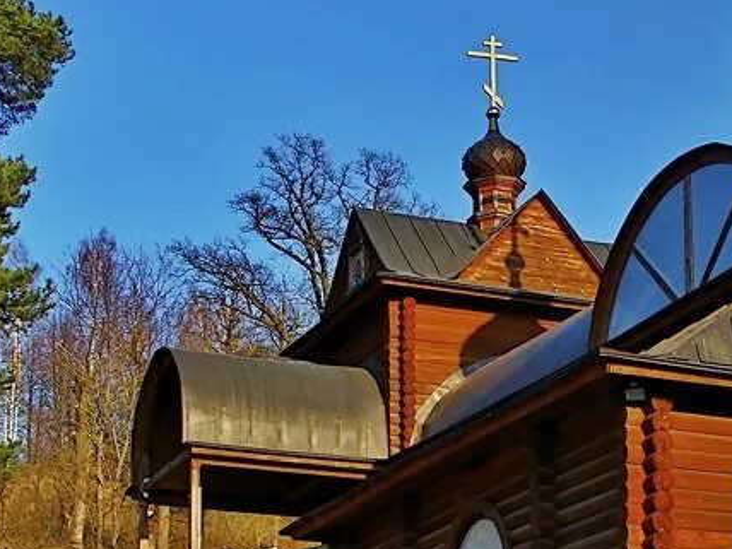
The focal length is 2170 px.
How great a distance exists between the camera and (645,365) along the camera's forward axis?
663 inches

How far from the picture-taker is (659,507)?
17.0 meters

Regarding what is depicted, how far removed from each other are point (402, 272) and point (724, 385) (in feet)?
37.4

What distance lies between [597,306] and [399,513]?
290 centimetres

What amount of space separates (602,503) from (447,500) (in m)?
3.51

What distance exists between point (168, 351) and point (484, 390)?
4996mm

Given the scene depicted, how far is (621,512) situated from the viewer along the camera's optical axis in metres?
17.1

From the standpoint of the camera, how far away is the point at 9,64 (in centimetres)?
3577

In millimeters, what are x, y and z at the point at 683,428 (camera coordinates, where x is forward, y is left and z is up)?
(17431, -2564, -1248)

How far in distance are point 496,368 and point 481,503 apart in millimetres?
6498

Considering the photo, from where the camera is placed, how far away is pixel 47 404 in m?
61.5

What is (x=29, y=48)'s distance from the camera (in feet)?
115

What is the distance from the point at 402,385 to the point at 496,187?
4.74 meters

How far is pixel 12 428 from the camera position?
64.3 metres

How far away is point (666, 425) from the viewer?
17216mm

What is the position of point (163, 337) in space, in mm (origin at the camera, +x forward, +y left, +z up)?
(59325, 5401, -1713)

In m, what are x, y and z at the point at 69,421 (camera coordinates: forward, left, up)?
(56.94, 7.57, -3.79)

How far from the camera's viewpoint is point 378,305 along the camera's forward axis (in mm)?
28677
